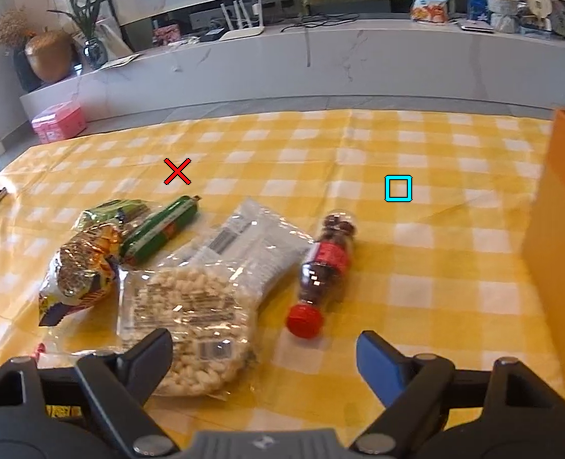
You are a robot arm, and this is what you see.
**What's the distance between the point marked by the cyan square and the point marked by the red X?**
I get 24.0 cm.

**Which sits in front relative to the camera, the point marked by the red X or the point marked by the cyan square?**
Looks like the point marked by the cyan square.

